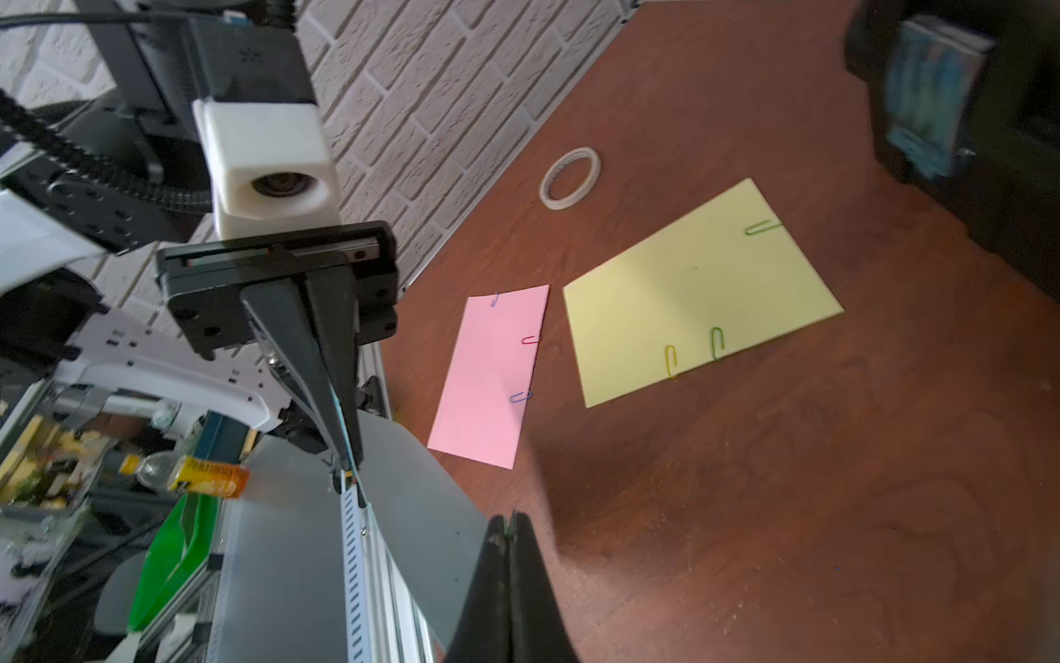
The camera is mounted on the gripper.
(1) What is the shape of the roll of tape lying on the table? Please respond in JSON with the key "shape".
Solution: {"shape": "ring"}
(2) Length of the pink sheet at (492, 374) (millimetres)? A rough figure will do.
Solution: 209
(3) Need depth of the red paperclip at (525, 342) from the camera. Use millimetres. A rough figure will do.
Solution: 457
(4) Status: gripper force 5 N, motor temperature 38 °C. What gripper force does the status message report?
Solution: The reported gripper force is 5 N.
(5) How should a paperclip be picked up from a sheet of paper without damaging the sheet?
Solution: Grip it lightly and lift gently.
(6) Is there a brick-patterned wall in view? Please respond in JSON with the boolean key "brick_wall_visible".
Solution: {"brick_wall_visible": true}
